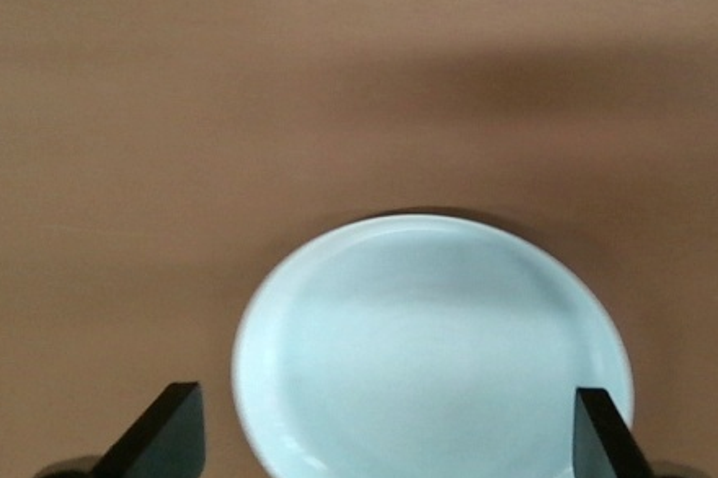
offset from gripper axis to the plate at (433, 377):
right by 0.4 in, then down by 2.1 in
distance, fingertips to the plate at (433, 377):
5.7 in
